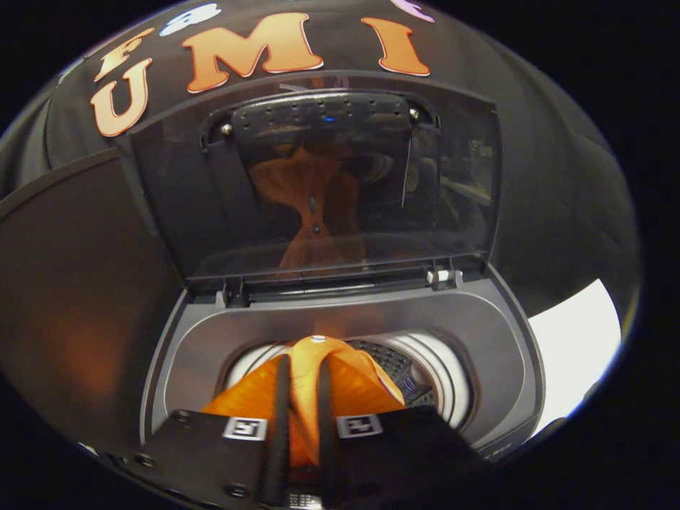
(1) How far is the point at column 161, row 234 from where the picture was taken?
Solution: 0.223 m
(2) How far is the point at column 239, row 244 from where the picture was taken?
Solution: 0.255 m
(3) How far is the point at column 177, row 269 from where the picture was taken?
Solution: 0.246 m
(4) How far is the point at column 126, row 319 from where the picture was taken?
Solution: 0.154 m
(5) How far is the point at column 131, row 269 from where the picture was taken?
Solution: 0.177 m
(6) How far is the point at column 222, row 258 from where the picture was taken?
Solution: 0.261 m
